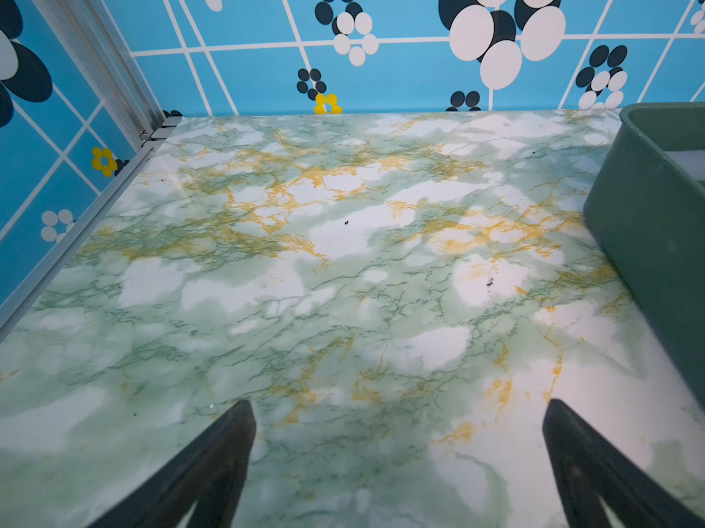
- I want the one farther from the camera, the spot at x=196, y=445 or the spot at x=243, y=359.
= spot at x=243, y=359
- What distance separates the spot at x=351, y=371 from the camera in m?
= 0.184
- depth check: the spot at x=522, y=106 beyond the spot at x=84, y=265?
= yes
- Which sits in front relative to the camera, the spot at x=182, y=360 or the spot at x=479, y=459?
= spot at x=479, y=459
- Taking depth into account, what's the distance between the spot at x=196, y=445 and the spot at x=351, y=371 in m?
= 0.112
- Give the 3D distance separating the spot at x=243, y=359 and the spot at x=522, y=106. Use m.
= 0.455
